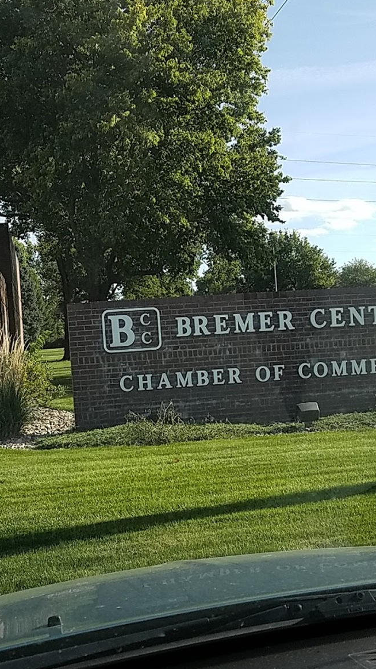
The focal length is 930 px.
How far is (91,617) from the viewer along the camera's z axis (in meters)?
2.71

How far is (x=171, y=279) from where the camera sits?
3628 centimetres

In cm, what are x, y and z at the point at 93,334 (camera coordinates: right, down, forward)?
(-152, 0, 1503)

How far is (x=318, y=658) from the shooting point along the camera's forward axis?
96.2 inches

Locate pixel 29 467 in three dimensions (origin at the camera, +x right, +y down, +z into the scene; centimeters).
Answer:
(-184, 154, 1078)

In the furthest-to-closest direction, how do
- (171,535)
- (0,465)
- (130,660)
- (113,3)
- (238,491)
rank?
(113,3), (0,465), (238,491), (171,535), (130,660)

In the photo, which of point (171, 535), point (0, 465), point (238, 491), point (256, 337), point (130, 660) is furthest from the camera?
point (256, 337)

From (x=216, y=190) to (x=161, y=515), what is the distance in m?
22.6

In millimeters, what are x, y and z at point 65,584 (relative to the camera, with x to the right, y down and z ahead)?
(-472, 959, 3553)

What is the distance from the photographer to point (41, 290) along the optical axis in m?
59.4

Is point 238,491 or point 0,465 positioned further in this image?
point 0,465

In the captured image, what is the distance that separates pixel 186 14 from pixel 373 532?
2300cm

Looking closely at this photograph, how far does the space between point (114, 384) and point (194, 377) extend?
1310mm

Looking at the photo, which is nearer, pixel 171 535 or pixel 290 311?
pixel 171 535

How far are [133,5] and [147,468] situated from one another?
55.0ft

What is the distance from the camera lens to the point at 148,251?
29.8 meters

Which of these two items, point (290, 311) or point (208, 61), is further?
point (208, 61)

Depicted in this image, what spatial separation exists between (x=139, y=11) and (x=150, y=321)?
38.5 ft

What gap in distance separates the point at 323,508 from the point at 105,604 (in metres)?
5.14

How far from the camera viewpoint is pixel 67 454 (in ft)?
39.4

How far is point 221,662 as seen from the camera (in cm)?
245

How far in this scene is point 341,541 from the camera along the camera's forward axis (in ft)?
21.6

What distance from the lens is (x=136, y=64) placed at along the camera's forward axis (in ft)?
78.2
